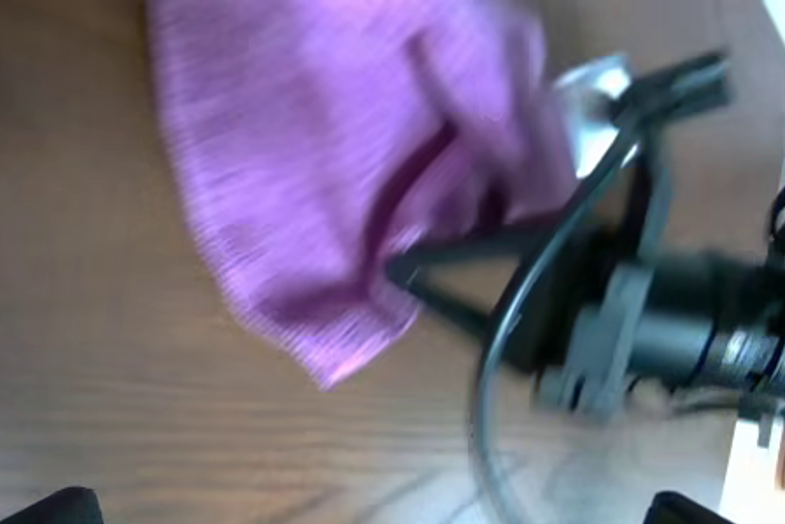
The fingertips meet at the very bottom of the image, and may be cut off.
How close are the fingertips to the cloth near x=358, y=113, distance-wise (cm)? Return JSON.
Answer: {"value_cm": 21.6}
